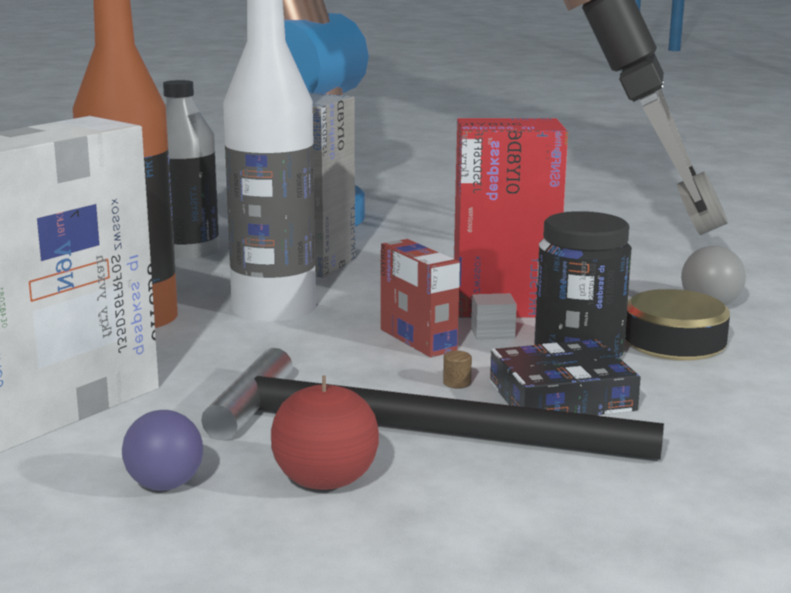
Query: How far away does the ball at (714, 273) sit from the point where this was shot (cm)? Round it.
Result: 104
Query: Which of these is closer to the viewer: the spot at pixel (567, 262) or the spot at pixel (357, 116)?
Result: spot at pixel (567, 262)
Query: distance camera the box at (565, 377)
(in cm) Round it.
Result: 85
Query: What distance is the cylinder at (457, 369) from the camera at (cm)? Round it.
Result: 90
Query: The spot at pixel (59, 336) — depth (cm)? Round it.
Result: 81
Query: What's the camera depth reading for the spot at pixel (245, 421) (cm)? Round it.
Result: 83
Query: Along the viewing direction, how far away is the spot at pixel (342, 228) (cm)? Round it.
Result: 117
